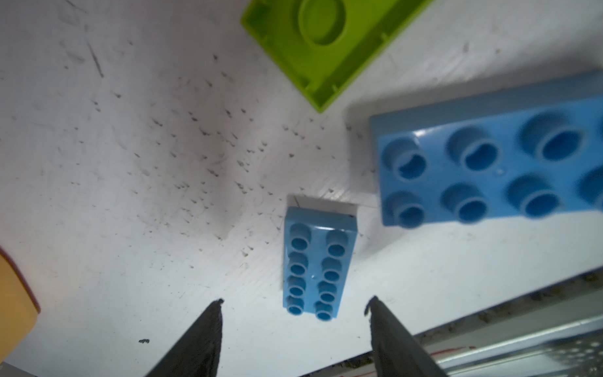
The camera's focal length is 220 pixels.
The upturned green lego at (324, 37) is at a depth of 0.060 metres.
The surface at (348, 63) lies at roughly 0.062 metres from the camera.
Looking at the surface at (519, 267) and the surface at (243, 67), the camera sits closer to the surface at (243, 67).
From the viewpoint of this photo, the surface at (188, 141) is 0.094 metres away.
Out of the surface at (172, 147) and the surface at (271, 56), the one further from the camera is the surface at (172, 147).
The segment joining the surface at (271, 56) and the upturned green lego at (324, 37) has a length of 0.015 metres.
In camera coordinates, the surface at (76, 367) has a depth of 0.308 metres.
